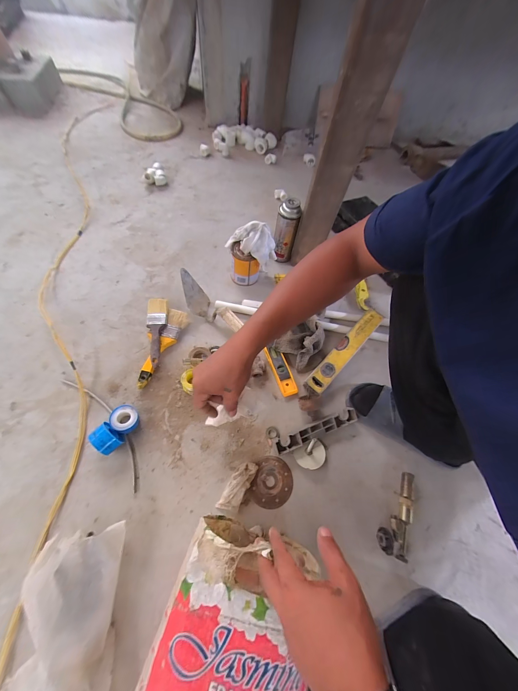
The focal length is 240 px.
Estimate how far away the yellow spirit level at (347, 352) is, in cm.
62.3
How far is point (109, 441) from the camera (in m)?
0.45
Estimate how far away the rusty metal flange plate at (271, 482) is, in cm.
48.4
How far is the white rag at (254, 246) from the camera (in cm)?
64.3
